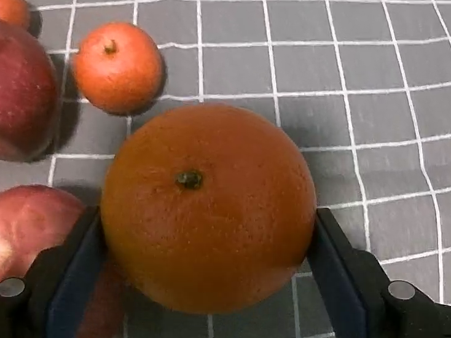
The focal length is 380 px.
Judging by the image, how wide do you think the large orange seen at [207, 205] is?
5.9 cm

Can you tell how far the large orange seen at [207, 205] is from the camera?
8.8 cm

